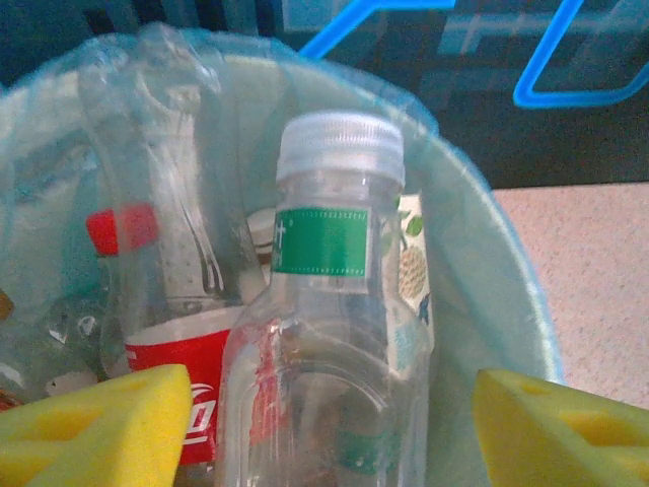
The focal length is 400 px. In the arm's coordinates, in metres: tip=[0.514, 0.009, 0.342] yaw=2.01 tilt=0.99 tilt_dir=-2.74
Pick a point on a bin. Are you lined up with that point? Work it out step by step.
Bin: pixel (487, 294)
Going straight down, the gripper lands at: (312, 445)
Gap right in the picture: about 0.061 m
Gap up in the picture: about 0.041 m
Picture right, in the arm's axes = (cos(yaw), sin(yaw)) = (cos(2.01), sin(2.01)) = (-0.425, 0.905)
Picture up, in the arm's axes = (-sin(yaw), cos(yaw)) = (-0.905, -0.425)
Move = gap right * picture right + gap up * picture up = 0.061 * (-0.425, 0.905) + 0.041 * (-0.905, -0.425) = (-0.063, 0.038) m
Goal = tip + move = (0.514, 0.009) + (-0.063, 0.038) = (0.451, 0.047) m
Length of the move = sqrt((-0.063)^2 + 0.038^2) = 0.074 m
Lined up (within 0.02 m)? 0.074 >= 0.02, so no
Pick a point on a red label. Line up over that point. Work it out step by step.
Red label: pixel (177, 355)
Going straight down, the gripper lands at: (312, 445)
Gap right in the picture: about -0.053 m
Gap up in the picture: about 0.018 m
Picture right, in the arm's axes = (cos(yaw), sin(yaw)) = (cos(2.01), sin(2.01)) = (-0.425, 0.905)
Picture up, in the arm's axes = (-sin(yaw), cos(yaw)) = (-0.905, -0.425)
Move = gap right * picture right + gap up * picture up = -0.053 * (-0.425, 0.905) + 0.018 * (-0.905, -0.425) = (0.006, -0.056) m
Goal = tip + move = (0.514, 0.009) + (0.006, -0.056) = (0.520, -0.047) m
Length of the move = sqrt(0.006^2 + (-0.056)^2) = 0.056 m
Lined up before the move (within 0.02 m)? 0.056 >= 0.02, so no
